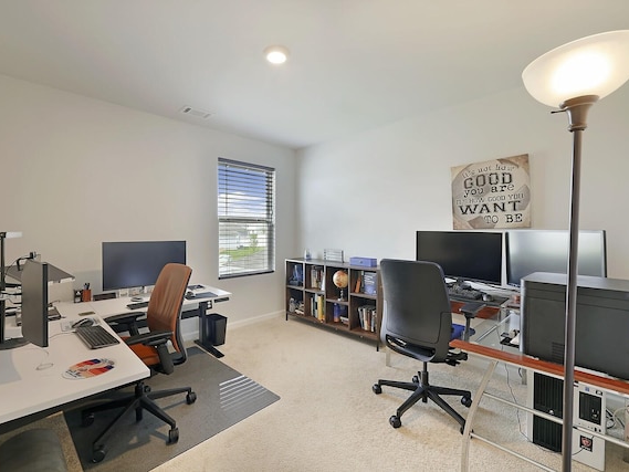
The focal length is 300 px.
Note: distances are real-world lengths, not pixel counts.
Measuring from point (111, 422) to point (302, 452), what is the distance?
120 cm

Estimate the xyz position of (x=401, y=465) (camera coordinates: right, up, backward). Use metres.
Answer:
(0.49, -1.30, -1.70)

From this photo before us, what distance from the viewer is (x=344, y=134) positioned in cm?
388

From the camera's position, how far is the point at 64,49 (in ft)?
6.58

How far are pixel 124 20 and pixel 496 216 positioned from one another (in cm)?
317

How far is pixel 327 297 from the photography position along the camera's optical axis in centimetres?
381

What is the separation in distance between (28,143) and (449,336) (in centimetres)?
366

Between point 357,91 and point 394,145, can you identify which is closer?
point 357,91

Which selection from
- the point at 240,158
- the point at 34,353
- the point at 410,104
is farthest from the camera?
the point at 240,158

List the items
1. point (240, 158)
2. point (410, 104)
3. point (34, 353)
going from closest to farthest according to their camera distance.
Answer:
point (34, 353) < point (410, 104) < point (240, 158)

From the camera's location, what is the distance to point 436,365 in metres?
2.94

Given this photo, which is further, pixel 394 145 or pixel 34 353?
pixel 394 145

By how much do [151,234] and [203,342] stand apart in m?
1.32

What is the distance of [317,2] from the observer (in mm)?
1638

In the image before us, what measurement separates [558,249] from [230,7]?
2638 mm

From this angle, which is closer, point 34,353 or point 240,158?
point 34,353

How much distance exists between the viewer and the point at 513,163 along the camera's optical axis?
268 cm

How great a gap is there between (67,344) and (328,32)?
2367mm

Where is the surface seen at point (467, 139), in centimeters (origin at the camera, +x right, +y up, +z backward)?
(149, 94, -296)

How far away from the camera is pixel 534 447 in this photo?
1.86 meters

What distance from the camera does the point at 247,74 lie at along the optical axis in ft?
7.77

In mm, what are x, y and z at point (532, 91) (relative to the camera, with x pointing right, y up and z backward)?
(736, 490, -1031)

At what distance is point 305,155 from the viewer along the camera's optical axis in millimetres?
4486
